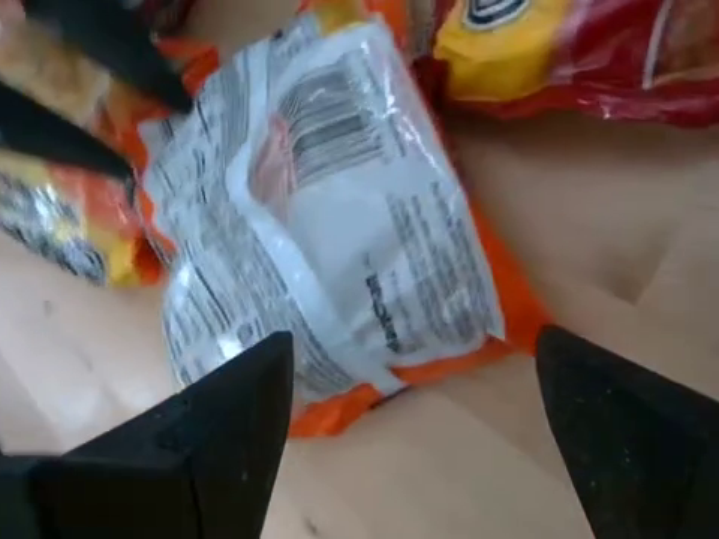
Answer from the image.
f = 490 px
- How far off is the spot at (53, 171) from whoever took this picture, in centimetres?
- 20.4 centimetres
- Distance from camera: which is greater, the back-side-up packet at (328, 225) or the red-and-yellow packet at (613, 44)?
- the back-side-up packet
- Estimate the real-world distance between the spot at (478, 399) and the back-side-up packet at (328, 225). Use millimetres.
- 63 millimetres
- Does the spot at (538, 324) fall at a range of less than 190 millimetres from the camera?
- yes
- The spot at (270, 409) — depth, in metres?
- 0.083 metres
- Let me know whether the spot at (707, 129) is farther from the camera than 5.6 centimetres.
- yes
